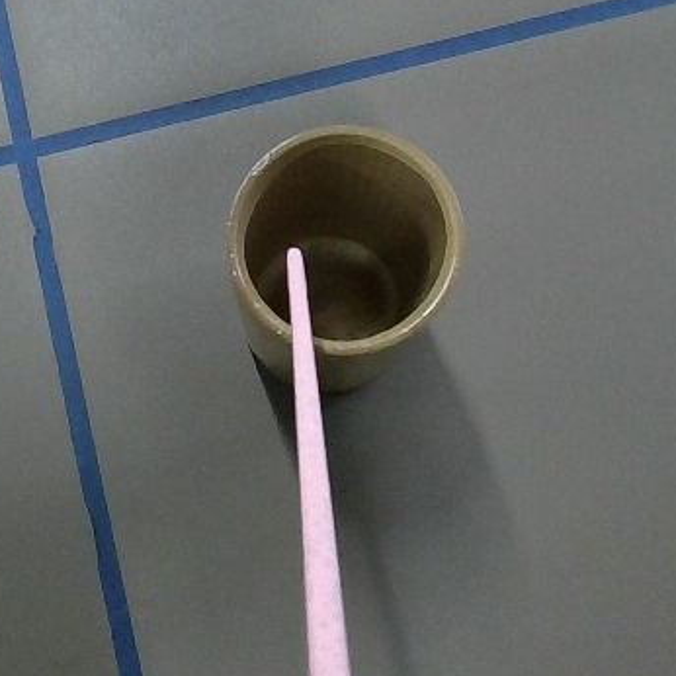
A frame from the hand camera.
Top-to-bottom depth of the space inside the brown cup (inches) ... 5
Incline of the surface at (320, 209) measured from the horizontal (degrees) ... 88
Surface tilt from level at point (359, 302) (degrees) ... 7
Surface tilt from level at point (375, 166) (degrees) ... 88
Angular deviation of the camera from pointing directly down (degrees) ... 9
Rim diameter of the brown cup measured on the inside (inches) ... 3
